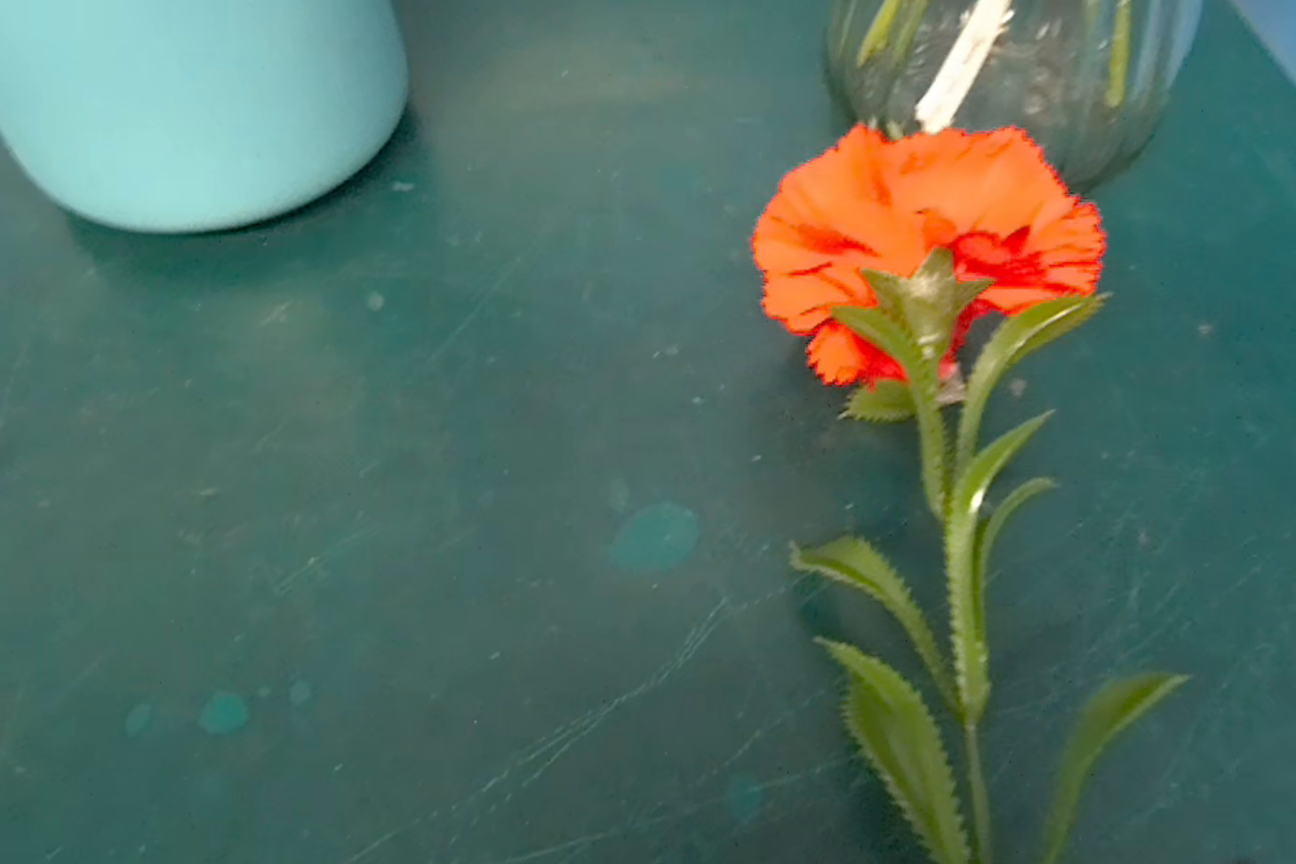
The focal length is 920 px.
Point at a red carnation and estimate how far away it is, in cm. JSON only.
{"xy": [926, 240], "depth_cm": 19.5}
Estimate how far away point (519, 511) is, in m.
0.203
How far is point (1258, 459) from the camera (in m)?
0.228
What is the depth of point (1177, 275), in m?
0.266
